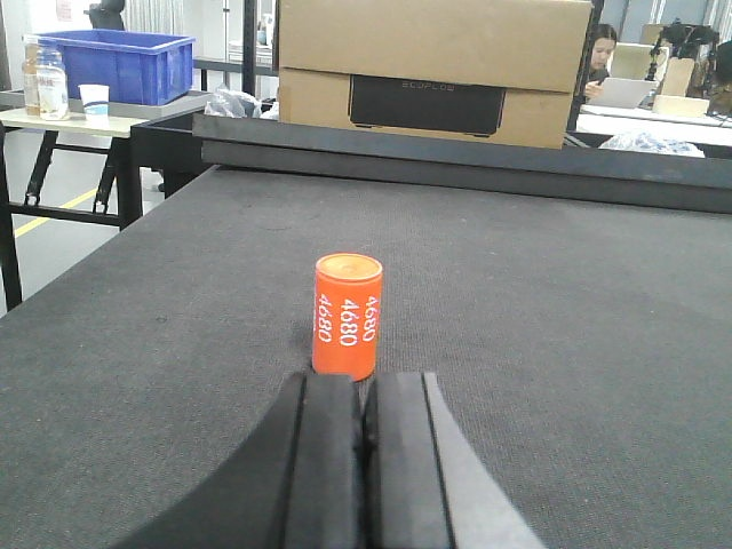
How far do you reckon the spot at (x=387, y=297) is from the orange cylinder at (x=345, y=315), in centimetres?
Approx. 15.9 cm
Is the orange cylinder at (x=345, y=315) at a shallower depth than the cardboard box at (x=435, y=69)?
Yes
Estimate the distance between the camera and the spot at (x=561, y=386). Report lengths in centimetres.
Approx. 41.4 cm
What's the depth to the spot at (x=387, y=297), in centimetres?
Approx. 52.6 cm
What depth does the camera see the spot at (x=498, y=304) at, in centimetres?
Approx. 53.1 cm
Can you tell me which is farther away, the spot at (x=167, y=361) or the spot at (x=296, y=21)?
The spot at (x=296, y=21)
